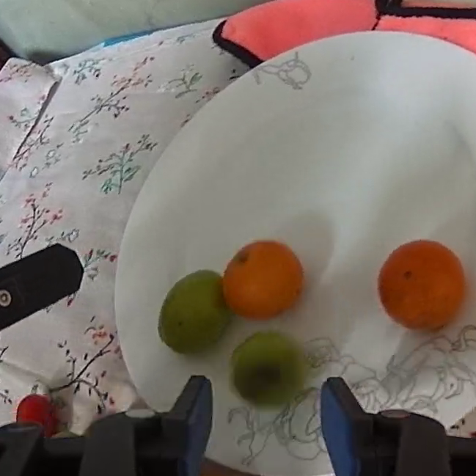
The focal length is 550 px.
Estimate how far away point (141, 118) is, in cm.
35.8
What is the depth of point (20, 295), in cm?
15.1
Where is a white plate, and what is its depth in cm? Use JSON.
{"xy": [416, 121], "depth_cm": 22.3}
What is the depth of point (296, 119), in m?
0.258
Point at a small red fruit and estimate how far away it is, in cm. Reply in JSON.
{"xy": [36, 408], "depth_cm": 24.9}
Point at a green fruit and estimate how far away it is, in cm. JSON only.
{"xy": [269, 368], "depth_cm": 18.8}
